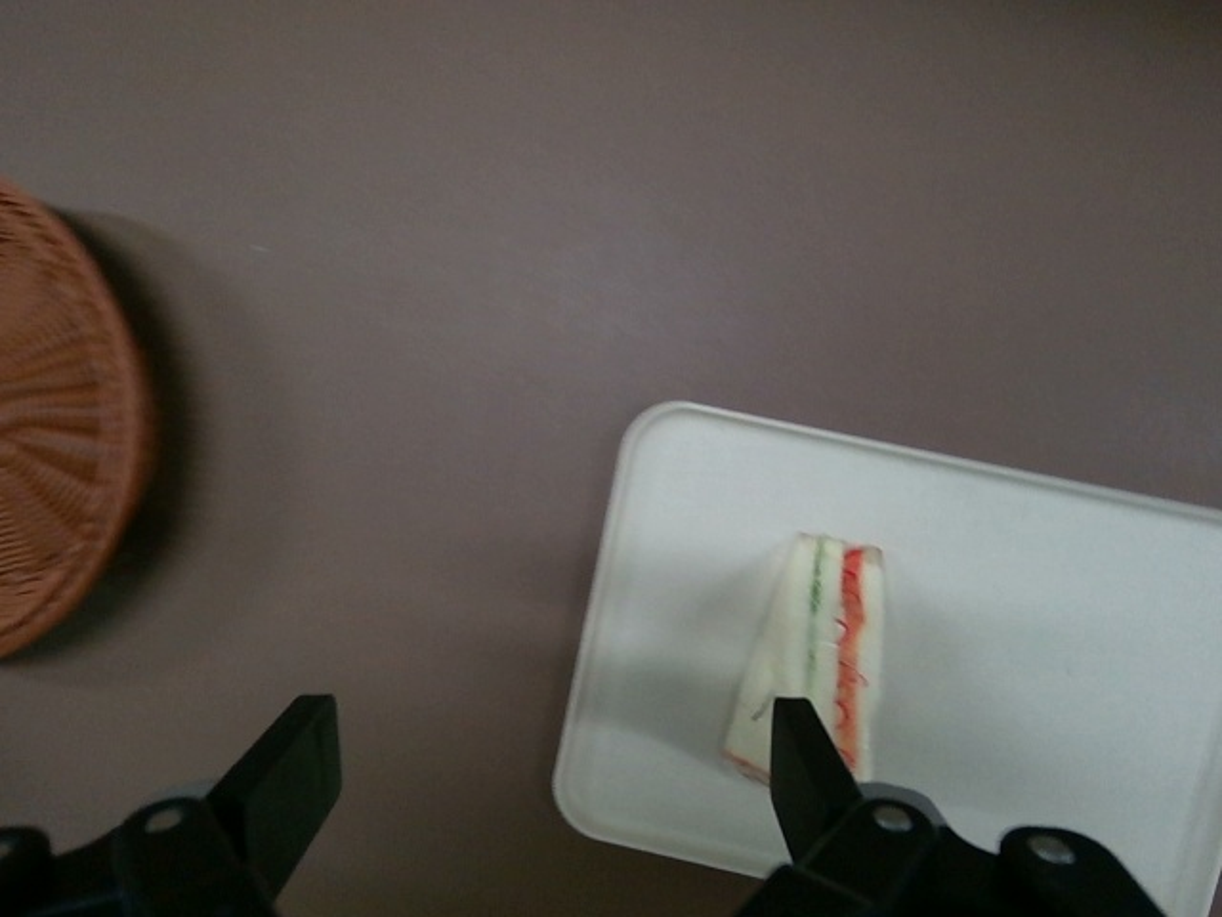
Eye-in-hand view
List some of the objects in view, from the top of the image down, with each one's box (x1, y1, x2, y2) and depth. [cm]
1. brown wicker basket: [0, 180, 149, 657], 44.1 cm
2. white tray: [554, 403, 1222, 915], 41.6 cm
3. sandwich: [724, 533, 884, 783], 37.9 cm

